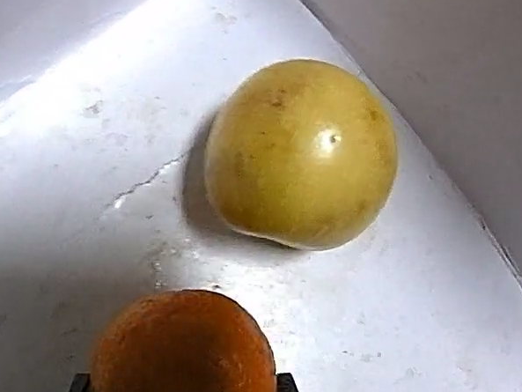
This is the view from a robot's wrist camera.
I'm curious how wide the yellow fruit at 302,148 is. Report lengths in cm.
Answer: approx. 4.1 centimetres
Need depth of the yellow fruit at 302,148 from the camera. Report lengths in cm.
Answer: approx. 10.2 centimetres
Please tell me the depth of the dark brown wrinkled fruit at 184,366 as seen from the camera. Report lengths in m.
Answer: approx. 0.094 metres
